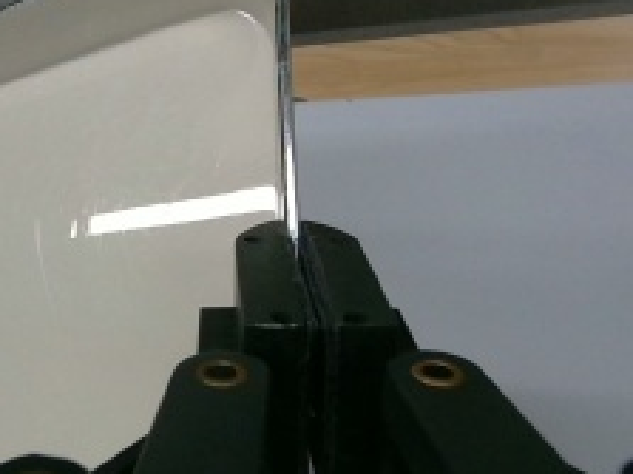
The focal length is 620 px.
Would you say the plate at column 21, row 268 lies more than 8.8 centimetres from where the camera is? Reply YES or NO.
YES

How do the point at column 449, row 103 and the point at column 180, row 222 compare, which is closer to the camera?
the point at column 180, row 222

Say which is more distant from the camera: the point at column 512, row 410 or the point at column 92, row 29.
the point at column 92, row 29

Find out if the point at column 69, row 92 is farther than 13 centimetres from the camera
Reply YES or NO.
YES

